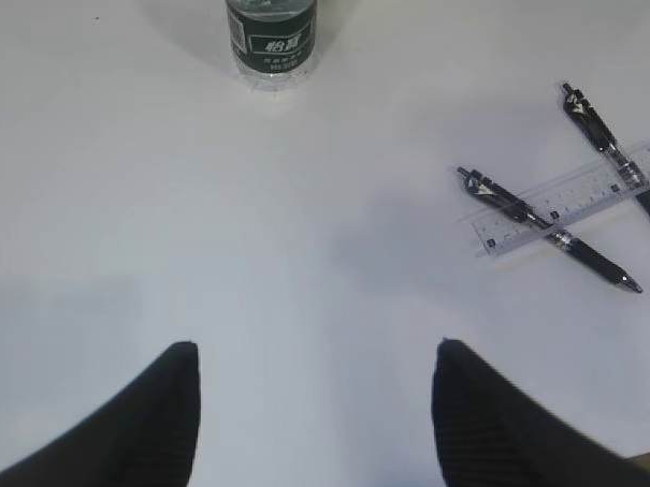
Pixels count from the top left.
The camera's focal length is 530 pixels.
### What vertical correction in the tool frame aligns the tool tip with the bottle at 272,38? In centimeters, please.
up by 7.2 cm

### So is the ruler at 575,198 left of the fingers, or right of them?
right

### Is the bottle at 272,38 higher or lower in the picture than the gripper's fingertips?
higher

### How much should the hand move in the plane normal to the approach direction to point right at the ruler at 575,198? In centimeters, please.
right by 18.9 cm / down by 3.7 cm

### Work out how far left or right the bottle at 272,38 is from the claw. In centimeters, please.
left by 2.5 cm

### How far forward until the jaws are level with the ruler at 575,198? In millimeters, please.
269 mm

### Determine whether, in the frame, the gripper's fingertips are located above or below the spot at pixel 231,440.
above

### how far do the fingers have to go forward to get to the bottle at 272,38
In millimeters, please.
254 mm

